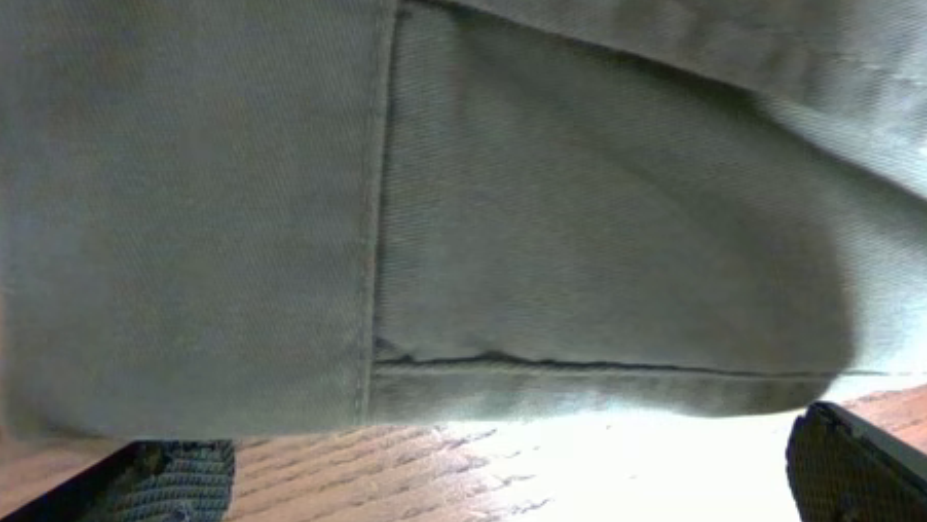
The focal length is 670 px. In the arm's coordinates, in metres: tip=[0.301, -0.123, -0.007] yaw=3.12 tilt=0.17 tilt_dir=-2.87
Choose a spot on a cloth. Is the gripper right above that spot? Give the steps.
Cloth: at (523, 124)
Spot straight below the gripper: (504, 431)
Error right in the picture ≈ 0.003 m
Error up in the picture ≈ 0.045 m
Picture right, in the arm's axes = (cos(yaw), sin(yaw)) = (cos(3.12), sin(3.12)) = (-1.000, 0.022)
Picture up, in the arm's axes = (-sin(yaw), cos(yaw)) = (-0.022, -1.000)
Move = error right × picture right + error up × picture up = 0.003 × (-1.000, 0.022) + 0.045 × (-0.022, -1.000) = (-0.004, -0.045) m
Goal = tip + move = (0.301, -0.123) + (-0.004, -0.045) = (0.297, -0.168) m
Length of the move = √((-0.004)² + (-0.045)²) = 0.045 m
Lined up (within 0.02 m)? 0.045 ≥ 0.02, so no
